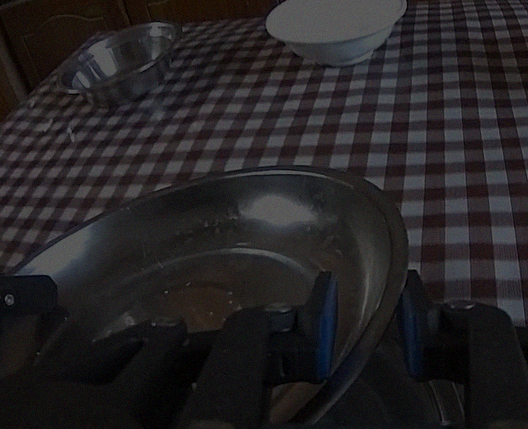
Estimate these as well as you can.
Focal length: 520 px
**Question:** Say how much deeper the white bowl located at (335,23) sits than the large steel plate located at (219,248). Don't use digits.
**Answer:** Thirty-five centimetres

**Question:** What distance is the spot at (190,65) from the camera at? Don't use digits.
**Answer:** Sixty-three centimetres

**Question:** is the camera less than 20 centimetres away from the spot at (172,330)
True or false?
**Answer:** True

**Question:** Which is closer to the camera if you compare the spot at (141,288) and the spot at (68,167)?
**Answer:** The spot at (141,288)

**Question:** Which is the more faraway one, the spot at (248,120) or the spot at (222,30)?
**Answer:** The spot at (222,30)

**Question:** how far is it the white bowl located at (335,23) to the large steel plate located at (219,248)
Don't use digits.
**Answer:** Forty-three centimetres

